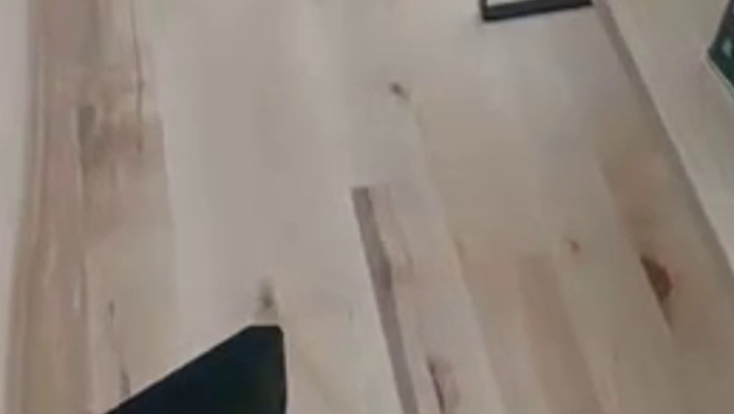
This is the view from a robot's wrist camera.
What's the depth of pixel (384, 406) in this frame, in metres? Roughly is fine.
Looks like 0.42 m.
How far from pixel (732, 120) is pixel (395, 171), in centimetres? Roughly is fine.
approx 21 cm
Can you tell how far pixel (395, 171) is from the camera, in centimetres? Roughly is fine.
48 cm.
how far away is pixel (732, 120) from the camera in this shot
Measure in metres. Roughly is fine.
0.31 m.
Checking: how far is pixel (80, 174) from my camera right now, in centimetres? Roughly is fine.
About 49 cm.
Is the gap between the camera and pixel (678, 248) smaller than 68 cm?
yep
